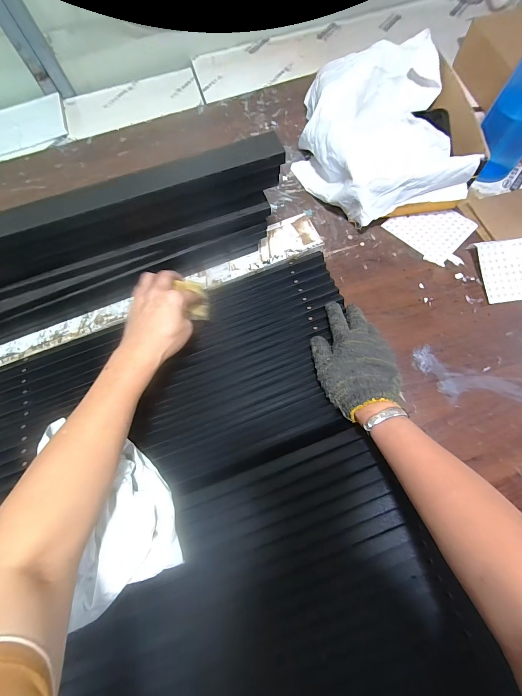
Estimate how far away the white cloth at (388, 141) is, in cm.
53.8
